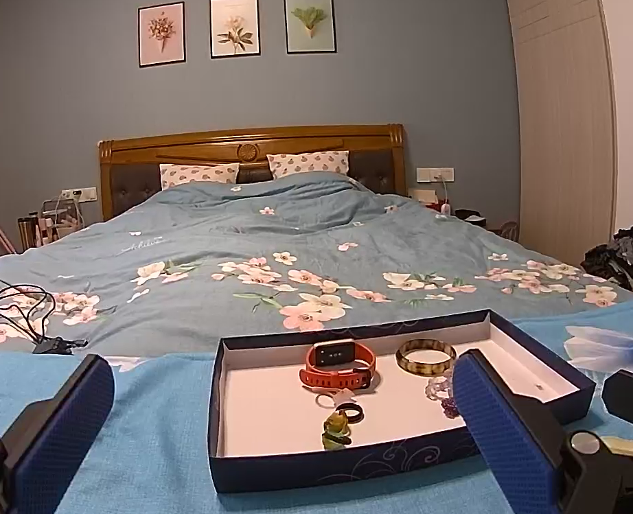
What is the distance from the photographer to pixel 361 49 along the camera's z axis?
2.300 m

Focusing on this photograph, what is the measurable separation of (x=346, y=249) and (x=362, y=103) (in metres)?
1.428

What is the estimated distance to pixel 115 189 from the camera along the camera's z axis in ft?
7.387

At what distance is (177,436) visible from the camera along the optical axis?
293 mm

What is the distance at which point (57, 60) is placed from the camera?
2108 mm

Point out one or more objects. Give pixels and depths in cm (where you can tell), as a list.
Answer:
- floral quilt (278,248)
- wooden headboard (254,152): 229.2 cm

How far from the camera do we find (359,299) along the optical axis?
78.6 cm

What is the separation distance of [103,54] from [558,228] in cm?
295.2

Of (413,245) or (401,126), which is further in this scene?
(401,126)

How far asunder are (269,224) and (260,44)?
1.324 m

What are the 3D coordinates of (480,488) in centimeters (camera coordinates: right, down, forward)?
(11.0, 15.2, 23.2)

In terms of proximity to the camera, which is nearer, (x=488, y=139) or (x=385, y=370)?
(x=385, y=370)

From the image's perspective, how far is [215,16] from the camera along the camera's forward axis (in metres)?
2.169

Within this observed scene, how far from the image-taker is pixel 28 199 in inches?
90.37

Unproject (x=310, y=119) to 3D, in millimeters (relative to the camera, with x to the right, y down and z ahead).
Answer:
(-27, -797, 2374)

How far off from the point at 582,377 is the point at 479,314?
16.5 centimetres

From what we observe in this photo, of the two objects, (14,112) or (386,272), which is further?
(14,112)

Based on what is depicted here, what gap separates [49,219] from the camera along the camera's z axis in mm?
2185
